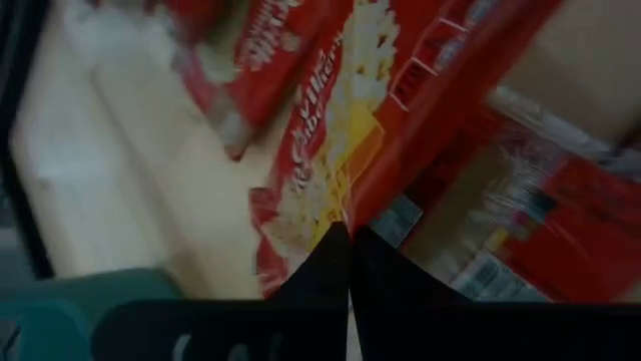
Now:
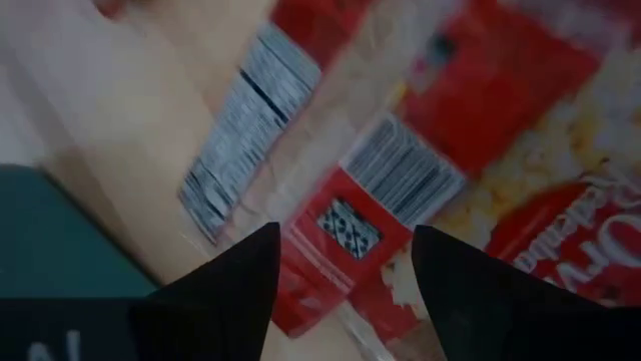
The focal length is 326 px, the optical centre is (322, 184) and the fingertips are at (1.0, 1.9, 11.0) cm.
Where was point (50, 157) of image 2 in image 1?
[168, 259]
